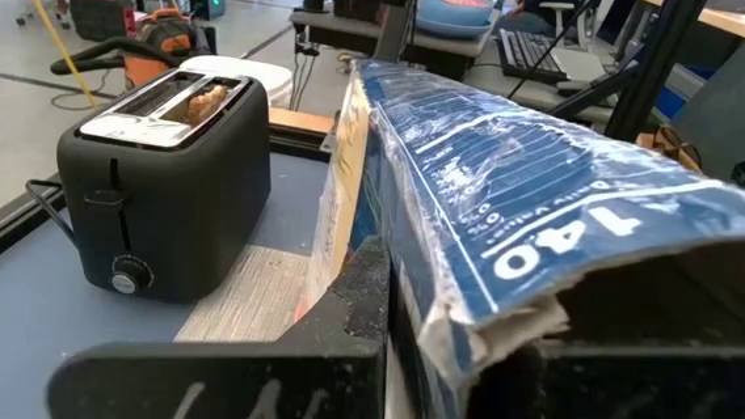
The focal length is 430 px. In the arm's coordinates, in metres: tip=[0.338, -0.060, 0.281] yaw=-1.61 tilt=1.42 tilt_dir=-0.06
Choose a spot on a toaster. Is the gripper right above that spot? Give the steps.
Toaster: pixel (164, 159)
Going straight down, the gripper lands at: (388, 261)
Error right in the picture ≈ -0.151 m
Error up in the picture ≈ 0.228 m
Picture right, in the arm's axes = (cos(yaw), sin(yaw)) = (cos(-1.61), sin(-1.61)) = (-0.039, -0.999)
Picture up, in the arm's axes = (-sin(yaw), cos(yaw)) = (0.999, -0.039)
Move = error right * picture right + error up * picture up = -0.151 * (-0.039, -0.999) + 0.228 * (0.999, -0.039) = (0.234, 0.142) m
New position = tip + move = (0.338, -0.060) + (0.234, 0.142) = (0.572, 0.082) m
Distance to move = sqrt(0.234^2 + 0.142^2) = 0.274 m
Lined up (within 0.02 m)? 0.274 >= 0.02, so no
